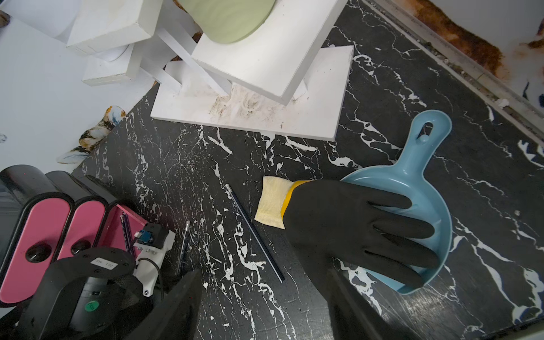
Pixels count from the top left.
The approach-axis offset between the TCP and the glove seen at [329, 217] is 14.9 centimeters.
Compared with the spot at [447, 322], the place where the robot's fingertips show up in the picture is higher.
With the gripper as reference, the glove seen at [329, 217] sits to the right.
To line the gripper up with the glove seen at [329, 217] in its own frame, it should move 8.9 centimeters to the right and 8.3 centimeters down.
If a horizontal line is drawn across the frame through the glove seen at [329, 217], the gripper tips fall below it.
